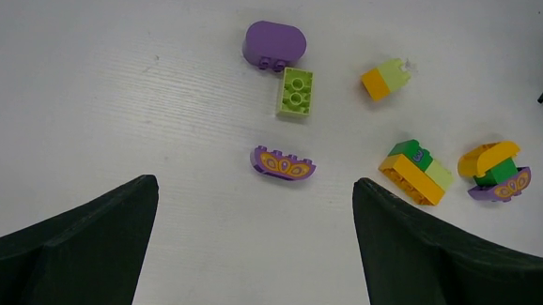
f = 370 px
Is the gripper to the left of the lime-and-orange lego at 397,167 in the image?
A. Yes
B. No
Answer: A
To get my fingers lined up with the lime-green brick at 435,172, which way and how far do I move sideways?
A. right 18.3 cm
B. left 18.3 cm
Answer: A
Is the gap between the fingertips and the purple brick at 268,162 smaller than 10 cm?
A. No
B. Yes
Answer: A
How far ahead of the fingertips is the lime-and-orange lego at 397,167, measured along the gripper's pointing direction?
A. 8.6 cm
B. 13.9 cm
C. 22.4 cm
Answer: B
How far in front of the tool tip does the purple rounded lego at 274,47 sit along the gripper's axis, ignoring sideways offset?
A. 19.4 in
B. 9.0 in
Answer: B
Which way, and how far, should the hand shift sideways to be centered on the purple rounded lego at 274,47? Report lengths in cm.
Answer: Right 1.3 cm
